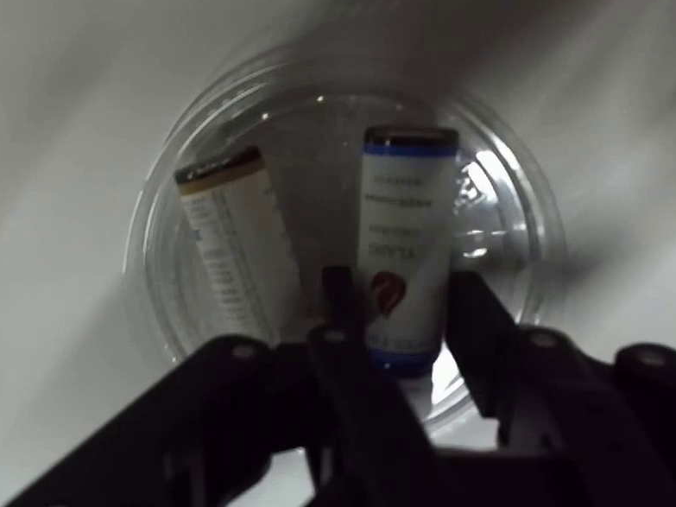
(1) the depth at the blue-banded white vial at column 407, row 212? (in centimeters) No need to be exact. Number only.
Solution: 15
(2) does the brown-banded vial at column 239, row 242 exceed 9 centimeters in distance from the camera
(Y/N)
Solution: Y
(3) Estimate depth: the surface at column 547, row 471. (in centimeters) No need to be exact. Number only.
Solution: 10
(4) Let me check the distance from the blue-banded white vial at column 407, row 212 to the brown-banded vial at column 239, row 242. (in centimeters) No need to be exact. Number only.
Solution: 4
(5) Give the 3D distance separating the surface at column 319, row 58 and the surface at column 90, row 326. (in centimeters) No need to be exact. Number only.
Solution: 11
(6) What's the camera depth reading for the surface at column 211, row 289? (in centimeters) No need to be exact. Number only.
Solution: 19
